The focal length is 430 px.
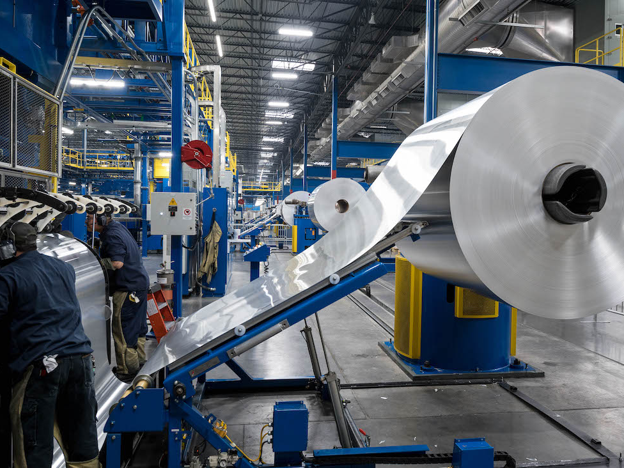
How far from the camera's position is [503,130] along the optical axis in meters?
1.92

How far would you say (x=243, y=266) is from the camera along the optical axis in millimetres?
15990

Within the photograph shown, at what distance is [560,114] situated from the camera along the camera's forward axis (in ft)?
6.43

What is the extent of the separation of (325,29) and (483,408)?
13332 millimetres

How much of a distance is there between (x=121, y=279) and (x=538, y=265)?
4462 mm

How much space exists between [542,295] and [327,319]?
611cm

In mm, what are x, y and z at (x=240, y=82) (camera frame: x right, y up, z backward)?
(-3406, 7184, -20414)

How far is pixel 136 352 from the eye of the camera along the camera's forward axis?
5129 millimetres

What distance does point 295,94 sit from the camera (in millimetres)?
21077

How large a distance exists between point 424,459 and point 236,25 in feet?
50.7

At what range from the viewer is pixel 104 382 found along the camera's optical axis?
14.6 feet

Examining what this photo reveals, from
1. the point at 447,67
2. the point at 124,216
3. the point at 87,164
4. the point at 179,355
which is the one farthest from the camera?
the point at 87,164

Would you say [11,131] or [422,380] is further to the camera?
[422,380]

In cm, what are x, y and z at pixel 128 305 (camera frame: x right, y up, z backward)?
(-218, -86, -516)

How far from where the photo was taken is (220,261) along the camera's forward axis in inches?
376

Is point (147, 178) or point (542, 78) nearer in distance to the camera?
point (542, 78)

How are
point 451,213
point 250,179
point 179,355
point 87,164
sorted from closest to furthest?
point 451,213 < point 179,355 < point 87,164 < point 250,179

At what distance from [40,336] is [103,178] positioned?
19.6 metres

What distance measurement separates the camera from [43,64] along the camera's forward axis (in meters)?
4.88

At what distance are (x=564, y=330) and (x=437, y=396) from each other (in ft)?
12.9

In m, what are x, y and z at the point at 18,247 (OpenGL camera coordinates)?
(-1.81, -0.08, -2.68)

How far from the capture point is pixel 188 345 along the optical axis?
8.07ft
